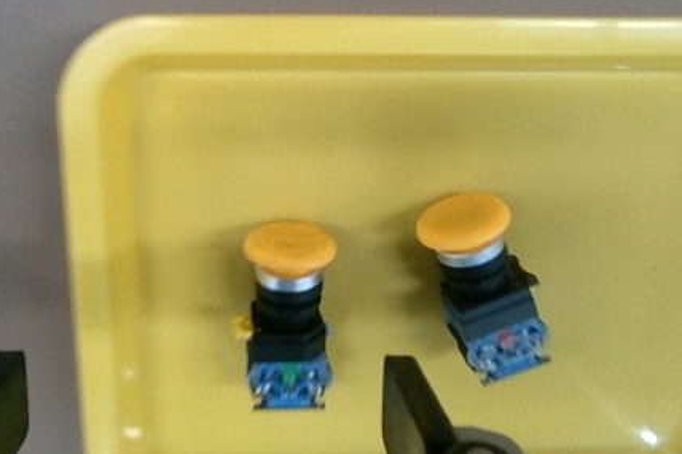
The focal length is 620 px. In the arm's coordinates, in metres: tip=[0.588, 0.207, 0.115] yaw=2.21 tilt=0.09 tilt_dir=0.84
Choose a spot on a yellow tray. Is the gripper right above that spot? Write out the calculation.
Yellow tray: at (93, 180)
Going straight down, the gripper lands at: (220, 230)
Gap right in the picture ≈ -0.048 m
Gap up in the picture ≈ 0.031 m
Picture right, in the arm's axes = (cos(yaw), sin(yaw)) = (cos(2.21), sin(2.21)) = (-0.597, 0.803)
Picture up, in the arm's axes = (-sin(yaw), cos(yaw)) = (-0.803, -0.597)
Move = gap right · picture right + gap up · picture up = -0.048 · (-0.597, 0.803) + 0.031 · (-0.803, -0.597) = (0.004, -0.057) m
New position = tip + move = (0.588, 0.207) + (0.004, -0.057) = (0.592, 0.150) m
Length of the move = √(0.004² + (-0.057)²) = 0.057 m
Lined up (within 0.02 m)? 0.057 ≥ 0.02, so no
